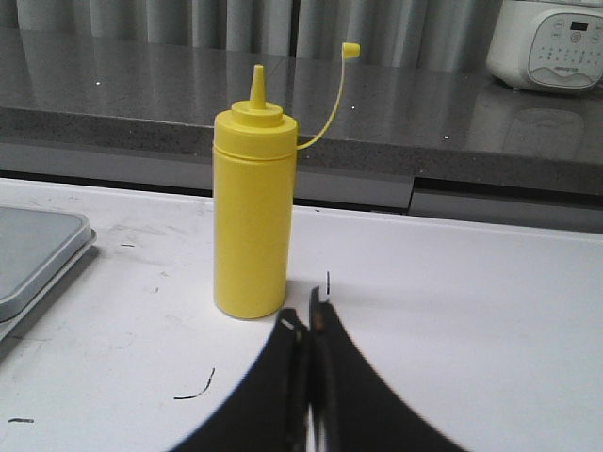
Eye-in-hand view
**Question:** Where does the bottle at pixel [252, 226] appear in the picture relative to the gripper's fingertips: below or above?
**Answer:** The bottle at pixel [252, 226] appears above the gripper's fingertips in the picture.

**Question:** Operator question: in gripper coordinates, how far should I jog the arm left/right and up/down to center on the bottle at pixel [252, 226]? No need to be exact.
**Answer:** It's 4 cm to the left and 6 cm down in the gripper's frame.

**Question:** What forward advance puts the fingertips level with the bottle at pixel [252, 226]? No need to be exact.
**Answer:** 23 cm or so.

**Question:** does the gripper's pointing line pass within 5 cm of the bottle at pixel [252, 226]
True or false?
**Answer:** False

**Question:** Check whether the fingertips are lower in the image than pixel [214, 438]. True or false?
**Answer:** False.

